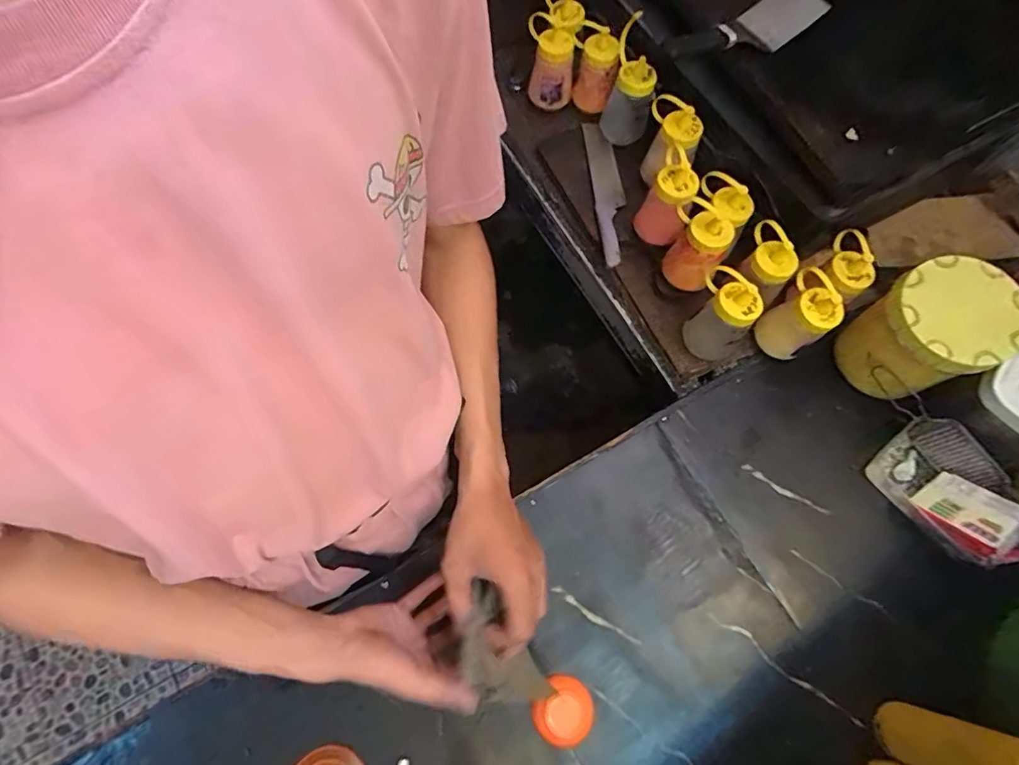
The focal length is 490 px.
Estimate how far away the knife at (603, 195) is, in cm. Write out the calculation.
Edge pixels: (593, 123), (616, 266)
Real size parallel to the image plane: about 23.0 cm
Size in the image = sqrt((616 - 593)^2 + (266 - 123)^2) = 145 px
Depth = focal length * real size / size in the image = 490 * 23.0 / 145 = 77.7 cm
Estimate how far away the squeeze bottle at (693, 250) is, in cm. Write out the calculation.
Edge pixels: (717, 209), (671, 286)
Real size parallel to the image plane: about 12.1 cm
Size in the image = sqrt((717 - 671)^2 + (286 - 209)^2) = 90 px
Depth = focal length * real size / size in the image = 490 * 12.1 / 90 = 65.9 cm
